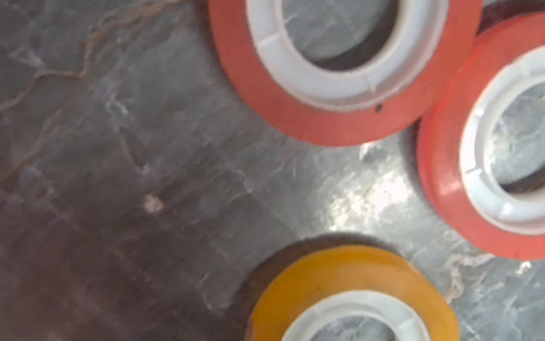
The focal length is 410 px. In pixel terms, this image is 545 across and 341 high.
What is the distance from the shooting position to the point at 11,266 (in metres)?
0.096

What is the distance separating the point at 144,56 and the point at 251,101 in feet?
0.082

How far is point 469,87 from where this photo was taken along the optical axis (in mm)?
89

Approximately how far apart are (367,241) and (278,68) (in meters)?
0.047

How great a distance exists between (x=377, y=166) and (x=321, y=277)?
0.092 ft

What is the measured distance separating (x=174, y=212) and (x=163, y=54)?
0.034m

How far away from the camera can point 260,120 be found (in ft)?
0.305

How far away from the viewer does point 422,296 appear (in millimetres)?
103

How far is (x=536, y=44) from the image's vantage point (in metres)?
0.087

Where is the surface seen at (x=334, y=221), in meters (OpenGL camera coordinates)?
(0.015, -0.012, -0.101)

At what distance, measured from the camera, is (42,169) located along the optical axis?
9.1 cm

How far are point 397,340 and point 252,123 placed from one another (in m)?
0.064

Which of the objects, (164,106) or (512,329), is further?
(512,329)

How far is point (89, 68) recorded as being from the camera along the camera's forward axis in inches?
3.41

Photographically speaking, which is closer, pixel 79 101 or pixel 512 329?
pixel 79 101

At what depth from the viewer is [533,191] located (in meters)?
0.102

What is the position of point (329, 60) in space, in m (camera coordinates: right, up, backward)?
(0.012, 0.022, -0.090)

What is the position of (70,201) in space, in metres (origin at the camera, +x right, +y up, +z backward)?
(-0.047, -0.007, -0.094)

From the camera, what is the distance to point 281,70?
0.084 metres

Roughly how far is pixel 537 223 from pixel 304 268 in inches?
2.15
